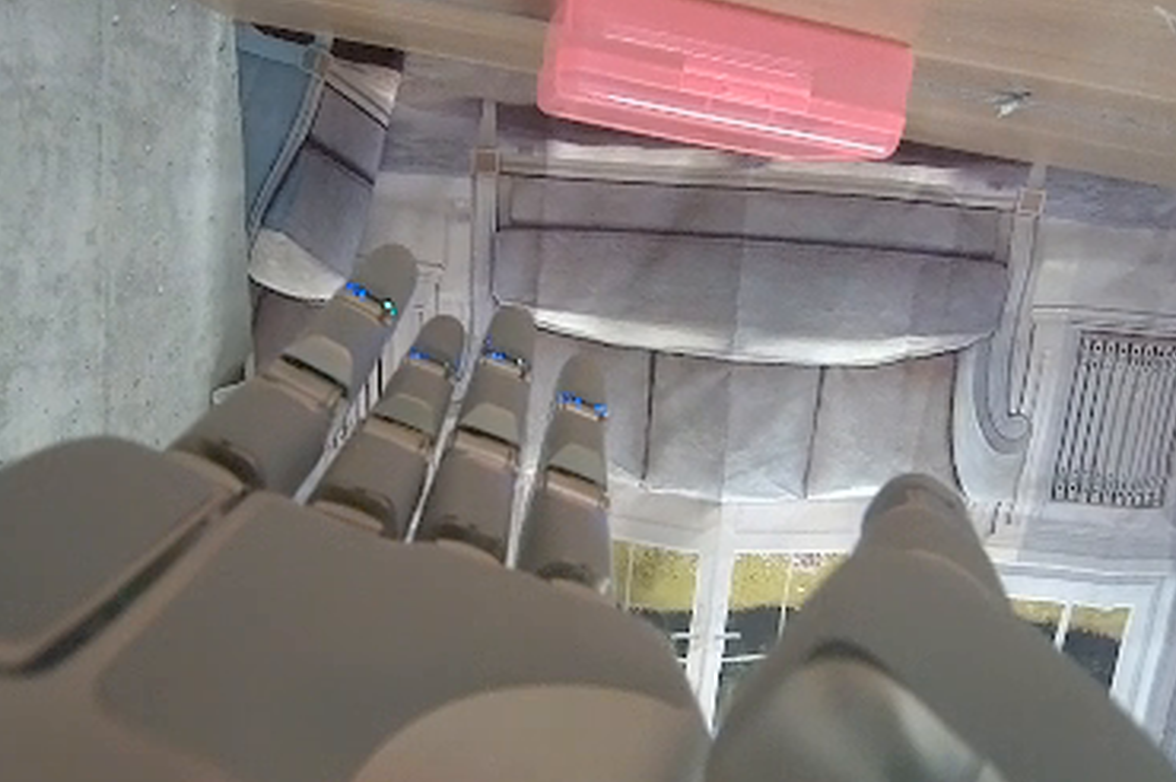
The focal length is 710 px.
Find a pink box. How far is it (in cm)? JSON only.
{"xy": [719, 65], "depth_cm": 37.7}
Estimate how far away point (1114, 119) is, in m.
0.49
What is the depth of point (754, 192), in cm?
77.2
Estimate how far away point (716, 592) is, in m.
0.84
